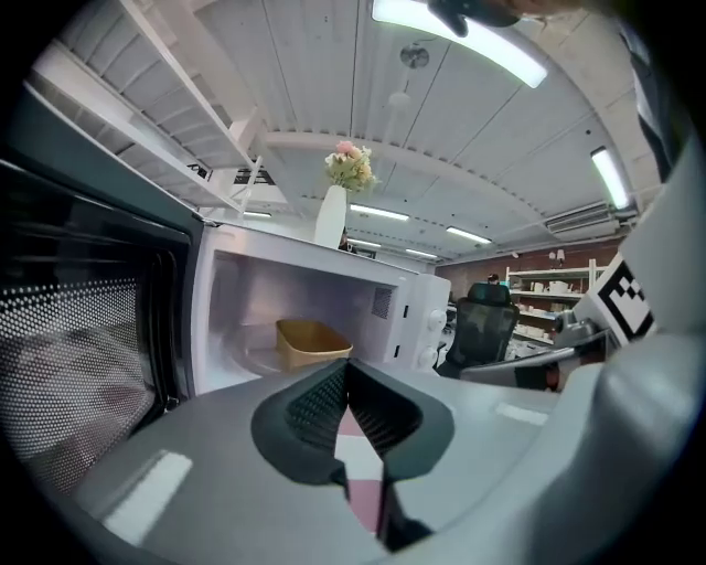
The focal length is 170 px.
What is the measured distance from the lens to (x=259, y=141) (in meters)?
1.720

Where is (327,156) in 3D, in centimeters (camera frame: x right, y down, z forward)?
(-35.3, -192.1, 223.5)

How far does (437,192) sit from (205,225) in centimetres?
335.8

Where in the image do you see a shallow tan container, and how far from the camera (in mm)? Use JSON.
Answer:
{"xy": [311, 340], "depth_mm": 365}

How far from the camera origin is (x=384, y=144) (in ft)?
5.965

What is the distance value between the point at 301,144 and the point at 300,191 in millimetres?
1701

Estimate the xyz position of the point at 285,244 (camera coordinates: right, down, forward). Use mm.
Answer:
(-78, -42, 191)

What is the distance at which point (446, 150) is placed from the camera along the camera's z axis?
168.2 cm

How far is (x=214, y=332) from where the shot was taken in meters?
0.252

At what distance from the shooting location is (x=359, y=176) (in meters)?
0.420

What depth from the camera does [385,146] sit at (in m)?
1.838

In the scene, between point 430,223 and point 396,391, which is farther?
point 430,223

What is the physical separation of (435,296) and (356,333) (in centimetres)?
18.4

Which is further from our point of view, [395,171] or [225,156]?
[395,171]

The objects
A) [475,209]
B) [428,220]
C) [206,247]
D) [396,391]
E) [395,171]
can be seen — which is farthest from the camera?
[428,220]

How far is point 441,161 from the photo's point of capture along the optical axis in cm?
187.7

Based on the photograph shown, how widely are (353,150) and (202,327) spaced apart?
48.0cm

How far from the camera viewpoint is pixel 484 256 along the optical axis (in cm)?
389.7
